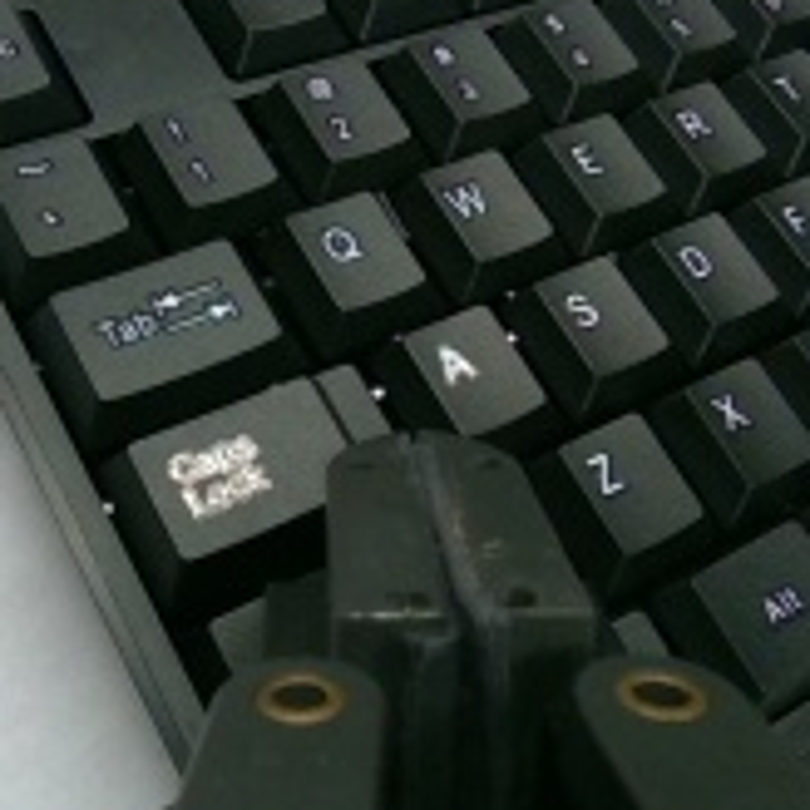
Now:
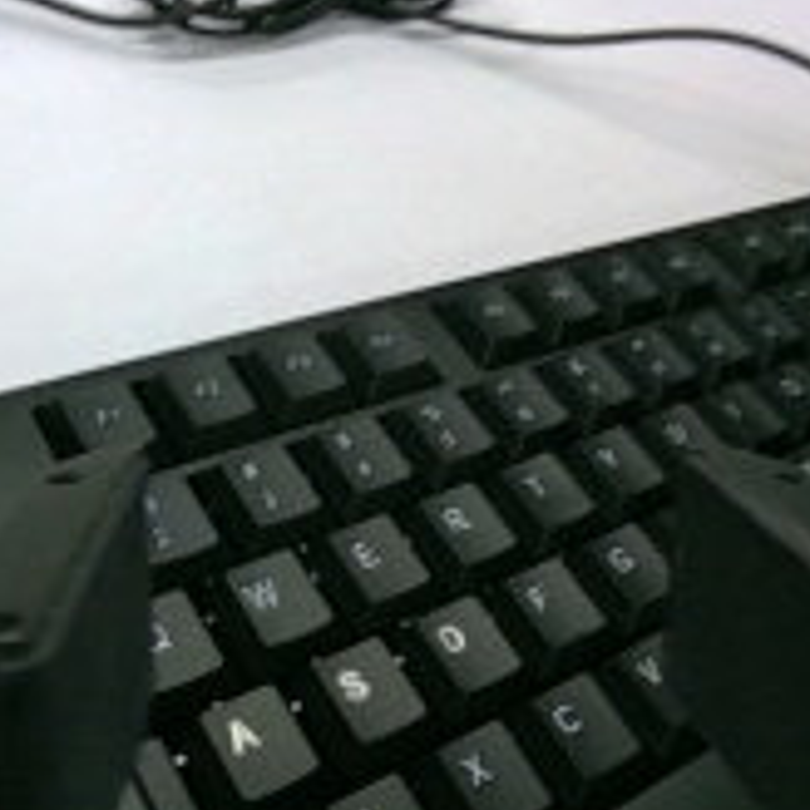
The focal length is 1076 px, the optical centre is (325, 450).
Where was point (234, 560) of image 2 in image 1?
[430, 160]
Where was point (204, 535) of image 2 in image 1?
[394, 130]
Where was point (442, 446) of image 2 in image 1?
[673, 37]
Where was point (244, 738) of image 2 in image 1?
[457, 367]
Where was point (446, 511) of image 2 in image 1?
[681, 114]
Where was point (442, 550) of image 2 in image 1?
[679, 159]
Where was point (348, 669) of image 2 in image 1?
[573, 292]
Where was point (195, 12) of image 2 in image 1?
out of view
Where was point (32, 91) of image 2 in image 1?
out of view
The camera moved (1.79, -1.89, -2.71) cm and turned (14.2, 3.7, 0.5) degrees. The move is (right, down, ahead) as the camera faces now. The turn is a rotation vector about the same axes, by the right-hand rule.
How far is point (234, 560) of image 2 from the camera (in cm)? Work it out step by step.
Same point in image 1: (430, 160)
Lens distortion: small
Corrected for the turn = (430, 160) rotated by (-14.2, -3.7, -0.5) degrees = (356, 434)
Disparity in y = 434 − 560 = -126 px
Pixels from centre = 434 − 450 = -16 px
Depth = (focal length × move down − pixels from centre × move ahead) ÷ disparity = (1076 × (-1.89) − (-16) × (-2.71)) ÷ (-126) = (-2033.64 − 43.36) ÷ (-126) = -2077 ÷ (-126) = 16.5 cm
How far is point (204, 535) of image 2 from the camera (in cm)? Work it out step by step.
Same point in image 1: (394, 130)
Lens distortion: small
Corrected for the turn = (394, 130) rotated by (-14.2, -3.7, -0.5) degrees = (321, 406)
Disparity in y = 406 − 535 = -129 px
Pixels from centre = 406 − 450 = -44 px
Depth = (focal length × move down − pixels from centre × move ahead) ÷ disparity = (1076 × (-1.89) − (-44) × (-2.71)) ÷ (-129) = (-2033.64 − 119.24) ÷ (-129) = -2152.88 ÷ (-129) = 16.7 cm
